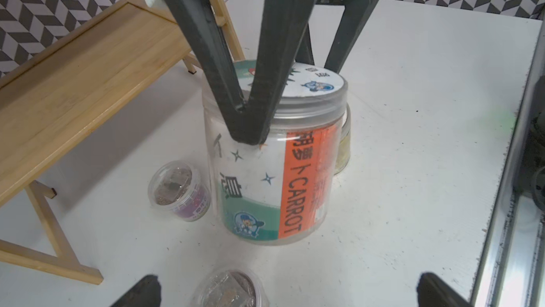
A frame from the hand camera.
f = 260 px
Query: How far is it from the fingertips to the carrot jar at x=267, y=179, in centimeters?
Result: 4.2 centimeters
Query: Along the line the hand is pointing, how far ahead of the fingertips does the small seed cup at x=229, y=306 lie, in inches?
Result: 3.6 inches
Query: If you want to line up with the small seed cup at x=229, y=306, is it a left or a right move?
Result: Left
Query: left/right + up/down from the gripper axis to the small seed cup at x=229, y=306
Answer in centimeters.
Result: Left 4.4 centimeters, down 16.8 centimeters
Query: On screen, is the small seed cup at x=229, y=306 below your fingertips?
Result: Yes
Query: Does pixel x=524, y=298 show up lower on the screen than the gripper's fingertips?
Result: Yes
